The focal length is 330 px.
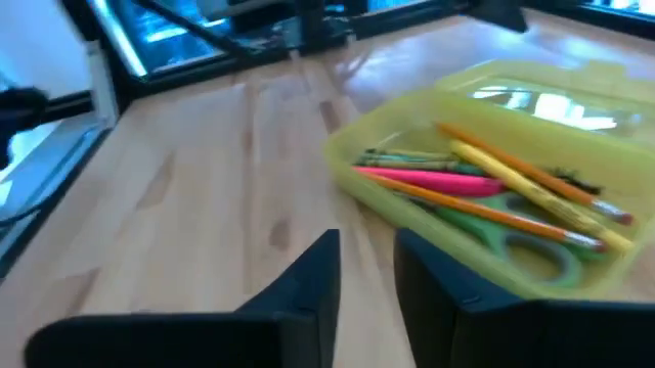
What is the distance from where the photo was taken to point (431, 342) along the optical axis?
73 millimetres

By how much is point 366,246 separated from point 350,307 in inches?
1.87

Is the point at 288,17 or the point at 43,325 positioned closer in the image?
the point at 43,325

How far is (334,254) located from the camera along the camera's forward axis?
8.6cm

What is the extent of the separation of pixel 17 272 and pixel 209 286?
0.192m

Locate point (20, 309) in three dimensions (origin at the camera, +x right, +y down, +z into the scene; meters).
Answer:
(-0.243, 0.095, 0.258)

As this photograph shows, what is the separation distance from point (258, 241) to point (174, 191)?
13.5cm

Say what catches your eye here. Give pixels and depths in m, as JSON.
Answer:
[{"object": "green-handled scissors", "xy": [532, 245], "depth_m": 0.214}]

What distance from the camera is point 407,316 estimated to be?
8.8 cm

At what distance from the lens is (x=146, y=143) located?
0.447 m

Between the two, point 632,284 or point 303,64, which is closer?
point 632,284

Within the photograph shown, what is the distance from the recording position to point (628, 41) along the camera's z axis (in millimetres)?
418

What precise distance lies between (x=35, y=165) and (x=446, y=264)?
57.3 cm

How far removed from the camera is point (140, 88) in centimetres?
59.0

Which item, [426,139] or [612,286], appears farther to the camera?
[426,139]

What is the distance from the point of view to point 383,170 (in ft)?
0.924

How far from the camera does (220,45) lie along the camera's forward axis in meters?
0.596

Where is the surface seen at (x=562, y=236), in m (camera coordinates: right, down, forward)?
(0.141, 0.030, 0.204)
